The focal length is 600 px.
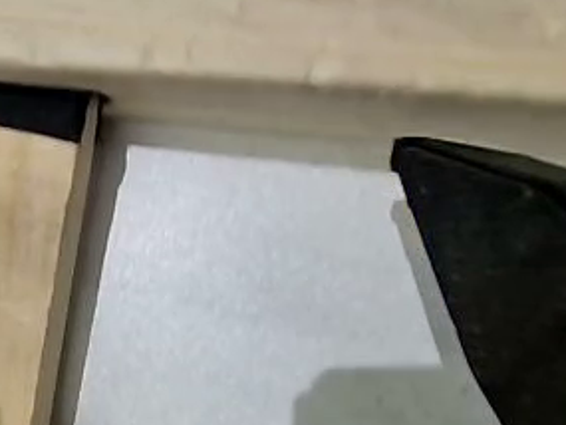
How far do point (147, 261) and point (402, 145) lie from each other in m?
0.055

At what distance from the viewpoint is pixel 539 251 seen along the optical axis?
7.4 cm

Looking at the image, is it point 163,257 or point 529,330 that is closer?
point 529,330

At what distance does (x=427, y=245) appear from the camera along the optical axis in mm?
94

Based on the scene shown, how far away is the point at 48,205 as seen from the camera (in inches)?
4.47

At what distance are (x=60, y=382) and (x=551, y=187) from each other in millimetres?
92

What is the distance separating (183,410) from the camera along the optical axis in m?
0.118

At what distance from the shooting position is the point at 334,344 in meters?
0.121

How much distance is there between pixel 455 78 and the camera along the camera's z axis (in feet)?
0.332

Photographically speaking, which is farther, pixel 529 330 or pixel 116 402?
pixel 116 402

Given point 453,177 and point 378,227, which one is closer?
point 453,177

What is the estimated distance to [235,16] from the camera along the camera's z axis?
0.103 meters

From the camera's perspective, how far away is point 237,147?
12.9 centimetres

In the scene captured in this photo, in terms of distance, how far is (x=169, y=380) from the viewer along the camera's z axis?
0.390 feet

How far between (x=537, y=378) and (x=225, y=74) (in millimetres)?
61

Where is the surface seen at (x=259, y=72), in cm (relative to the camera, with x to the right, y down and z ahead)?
(-0.4, -2.4, 10.2)

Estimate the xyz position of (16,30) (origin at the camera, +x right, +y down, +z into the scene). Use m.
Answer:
(-0.049, -0.034, 0.102)

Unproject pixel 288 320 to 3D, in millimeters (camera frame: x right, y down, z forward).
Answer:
(1, 21, 122)
